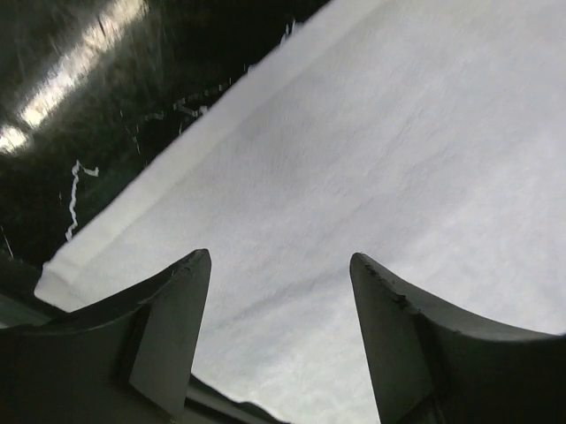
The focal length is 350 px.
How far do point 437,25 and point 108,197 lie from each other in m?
0.193

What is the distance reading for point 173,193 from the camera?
0.604 ft

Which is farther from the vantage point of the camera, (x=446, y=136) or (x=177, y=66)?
(x=446, y=136)

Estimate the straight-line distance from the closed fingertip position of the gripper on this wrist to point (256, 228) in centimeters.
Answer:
5.9

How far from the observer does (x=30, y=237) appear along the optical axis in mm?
176

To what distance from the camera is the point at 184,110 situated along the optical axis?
167mm

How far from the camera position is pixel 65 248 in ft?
0.600

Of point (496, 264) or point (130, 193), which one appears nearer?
point (130, 193)

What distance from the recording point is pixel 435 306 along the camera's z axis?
0.086 meters

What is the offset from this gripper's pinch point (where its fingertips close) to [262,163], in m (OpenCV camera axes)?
(-0.010, -0.047, 0.039)

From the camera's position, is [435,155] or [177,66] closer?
[177,66]

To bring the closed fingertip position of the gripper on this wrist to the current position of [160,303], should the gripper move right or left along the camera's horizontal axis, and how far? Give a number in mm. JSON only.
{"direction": "left", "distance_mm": 31}

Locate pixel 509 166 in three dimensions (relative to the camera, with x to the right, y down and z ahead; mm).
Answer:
(152, -33, 231)

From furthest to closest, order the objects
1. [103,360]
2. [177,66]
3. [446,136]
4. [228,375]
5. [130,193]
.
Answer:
[228,375]
[446,136]
[130,193]
[177,66]
[103,360]

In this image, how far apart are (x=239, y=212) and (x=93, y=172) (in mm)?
77

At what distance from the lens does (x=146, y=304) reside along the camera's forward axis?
0.277ft

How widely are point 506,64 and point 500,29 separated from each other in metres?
0.020

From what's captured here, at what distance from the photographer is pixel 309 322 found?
0.251 m

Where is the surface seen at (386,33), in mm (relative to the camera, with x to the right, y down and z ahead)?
(52, -92, 173)

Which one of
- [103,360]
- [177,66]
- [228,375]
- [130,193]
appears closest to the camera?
[103,360]

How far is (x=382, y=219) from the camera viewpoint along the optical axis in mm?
225

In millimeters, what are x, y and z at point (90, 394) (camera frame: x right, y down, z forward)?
(-36, 33, 63)

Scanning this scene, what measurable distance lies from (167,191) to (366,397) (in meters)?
0.257

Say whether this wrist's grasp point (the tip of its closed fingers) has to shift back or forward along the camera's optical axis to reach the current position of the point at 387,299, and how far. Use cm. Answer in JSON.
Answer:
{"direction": "back", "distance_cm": 5.3}

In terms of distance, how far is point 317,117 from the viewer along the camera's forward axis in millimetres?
184

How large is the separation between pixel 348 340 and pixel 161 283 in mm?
206

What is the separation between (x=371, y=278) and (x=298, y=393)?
8.37 inches
